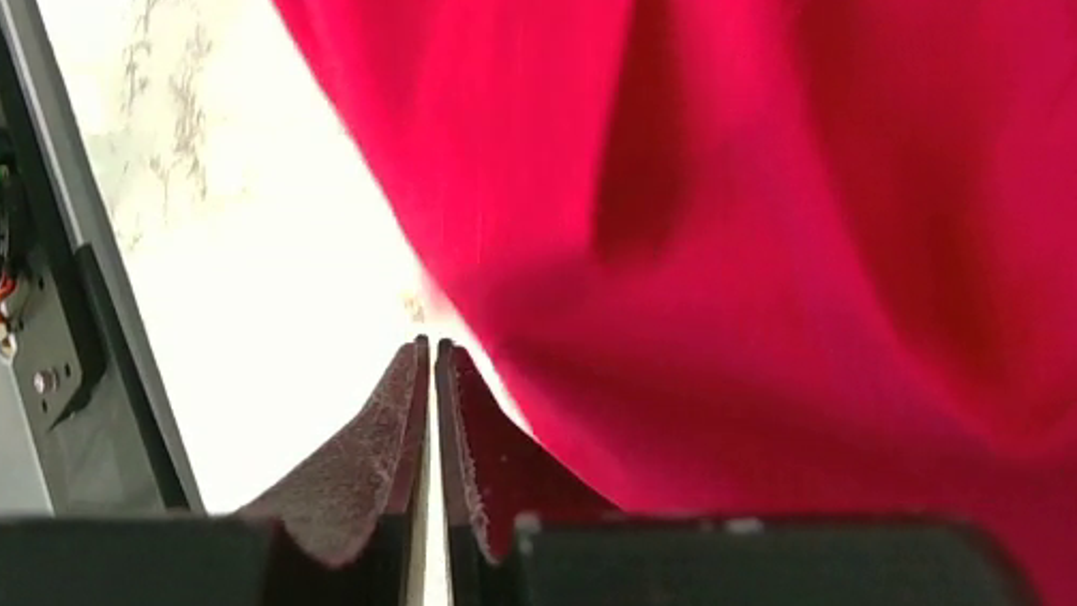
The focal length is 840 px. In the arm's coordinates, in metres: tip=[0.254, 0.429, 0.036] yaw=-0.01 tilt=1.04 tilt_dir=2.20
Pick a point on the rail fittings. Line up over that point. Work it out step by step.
Rail fittings: at (20, 311)
Where the gripper would land: (486, 352)
Offset right in the picture ≈ -0.287 m
Offset up in the picture ≈ -0.029 m (as if seen from straight overhead; perspective puts the point's pixel above the landing spot)
Picture right, in the arm's axes = (cos(yaw), sin(yaw)) = (cos(-0.01), sin(-0.01)) = (1.000, -0.010)
Picture up, in the arm's axes = (-sin(yaw), cos(yaw)) = (0.010, 1.000)
Move = offset right × picture right + offset up × picture up = -0.287 × (1.000, -0.010) + (-0.029) × (0.010, 1.000) = (-0.287, -0.026) m
Goal = tip + move = (0.254, 0.429) + (-0.287, -0.026) = (-0.033, 0.403) m
Length of the move = √((-0.287)² + (-0.026)²) = 0.288 m
Lined up already (within 0.02 m)? 0.288 ≥ 0.02, so no
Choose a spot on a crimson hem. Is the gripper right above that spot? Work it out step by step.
Crimson hem: at (726, 161)
Where the gripper would land: (486, 352)
Offset right in the picture ≈ 0.047 m
Offset up in the picture ≈ 0.035 m
Picture right, in the arm's axes = (cos(yaw), sin(yaw)) = (cos(-0.01), sin(-0.01)) = (1.000, -0.010)
Picture up, in the arm's axes = (-sin(yaw), cos(yaw)) = (0.010, 1.000)
Move = offset right × picture right + offset up × picture up = 0.047 × (1.000, -0.010) + 0.035 × (0.010, 1.000) = (0.047, 0.035) m
Goal = tip + move = (0.254, 0.429) + (0.047, 0.035) = (0.301, 0.464) m
Length of the move = √(0.047² + 0.035²) = 0.059 m
Lined up (within 0.02 m)? 0.059 ≥ 0.02, so no
